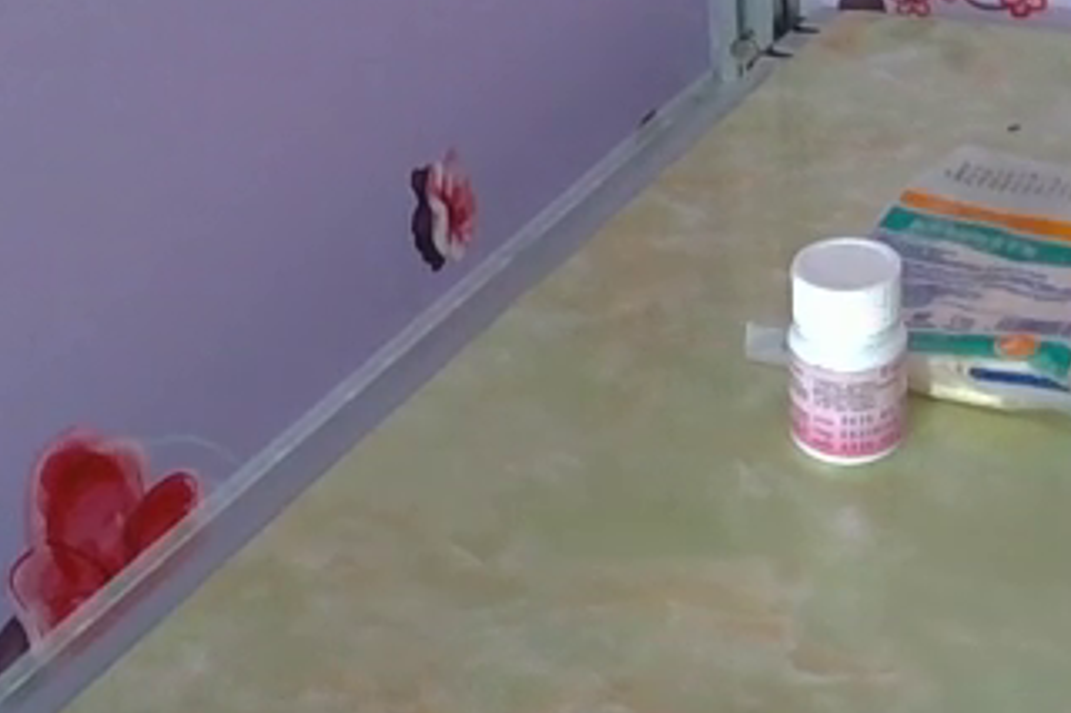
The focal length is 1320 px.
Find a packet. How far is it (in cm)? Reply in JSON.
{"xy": [1035, 262], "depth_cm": 38.2}
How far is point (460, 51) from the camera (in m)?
0.480
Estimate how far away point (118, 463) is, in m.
0.390
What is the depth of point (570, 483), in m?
0.336
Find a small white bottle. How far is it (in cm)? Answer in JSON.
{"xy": [848, 279], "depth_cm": 30.5}
